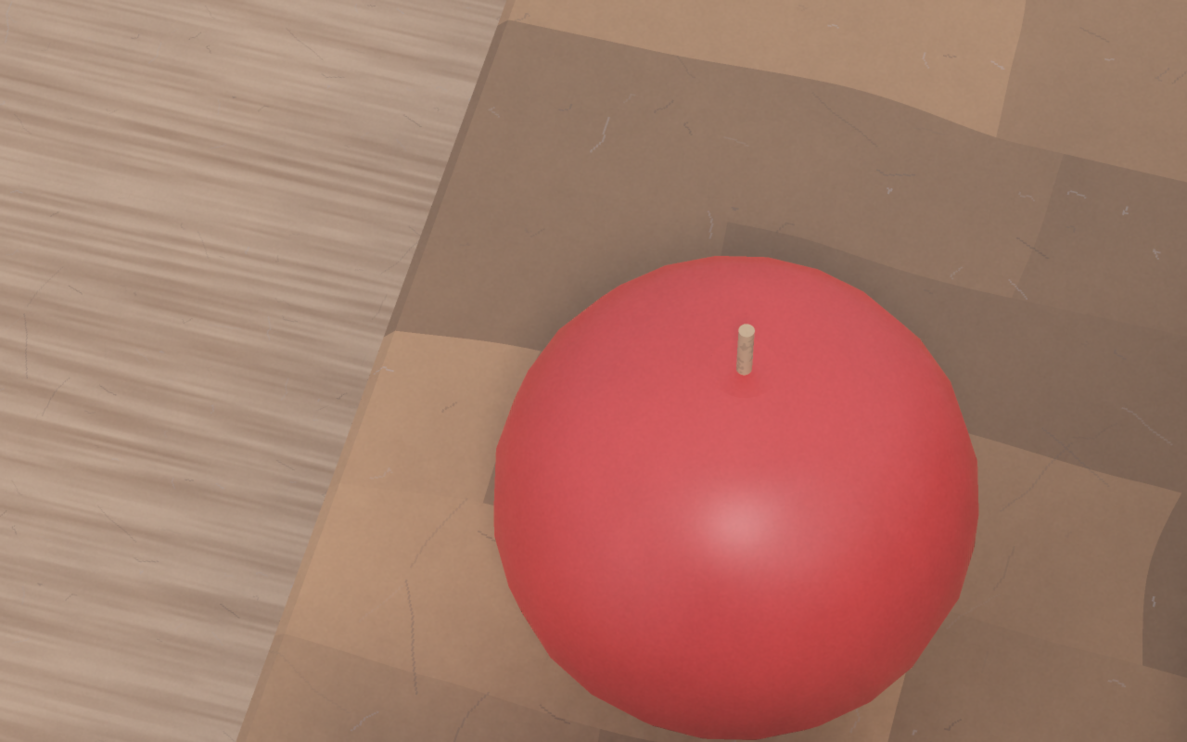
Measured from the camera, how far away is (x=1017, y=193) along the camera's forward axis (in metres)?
0.949

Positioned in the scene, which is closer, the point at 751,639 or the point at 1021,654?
the point at 751,639

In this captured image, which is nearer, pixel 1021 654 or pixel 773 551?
pixel 773 551

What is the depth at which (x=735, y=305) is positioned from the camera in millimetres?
846

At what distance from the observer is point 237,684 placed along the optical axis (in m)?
1.711

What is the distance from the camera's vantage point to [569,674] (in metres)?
0.863

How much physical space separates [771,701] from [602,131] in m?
0.149

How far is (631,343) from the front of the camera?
0.844 meters

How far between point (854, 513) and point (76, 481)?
94.6cm

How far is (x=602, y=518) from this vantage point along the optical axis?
0.835m

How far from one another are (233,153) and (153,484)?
13.9 cm

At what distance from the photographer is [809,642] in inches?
32.91

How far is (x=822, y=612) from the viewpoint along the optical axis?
0.834m

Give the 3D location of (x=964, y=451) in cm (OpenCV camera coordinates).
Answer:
(5.9, 1.3, 85.4)

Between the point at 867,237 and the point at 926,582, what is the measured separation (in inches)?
4.50

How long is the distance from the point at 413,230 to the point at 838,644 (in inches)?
38.88

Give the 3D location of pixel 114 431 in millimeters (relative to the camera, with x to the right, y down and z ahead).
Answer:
(-159, 20, 1767)

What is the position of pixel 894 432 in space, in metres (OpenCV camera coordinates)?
(0.047, 0.010, 0.839)

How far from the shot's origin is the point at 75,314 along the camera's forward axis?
1.794 meters

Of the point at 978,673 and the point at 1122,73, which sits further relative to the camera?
the point at 1122,73

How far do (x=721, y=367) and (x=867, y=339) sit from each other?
1.02 inches

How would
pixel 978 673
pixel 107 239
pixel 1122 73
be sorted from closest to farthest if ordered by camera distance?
pixel 978 673, pixel 1122 73, pixel 107 239

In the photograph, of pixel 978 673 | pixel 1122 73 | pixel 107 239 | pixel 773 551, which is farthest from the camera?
pixel 107 239
